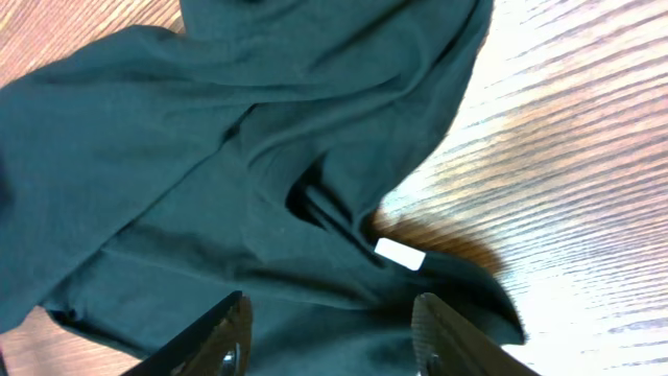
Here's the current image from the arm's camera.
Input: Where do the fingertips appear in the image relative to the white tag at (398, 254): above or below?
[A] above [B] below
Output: B
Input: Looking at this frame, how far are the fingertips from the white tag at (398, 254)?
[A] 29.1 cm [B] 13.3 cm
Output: B
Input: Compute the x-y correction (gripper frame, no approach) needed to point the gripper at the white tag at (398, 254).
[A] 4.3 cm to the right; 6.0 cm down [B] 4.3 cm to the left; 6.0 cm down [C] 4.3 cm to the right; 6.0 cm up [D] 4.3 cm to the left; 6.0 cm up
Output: A
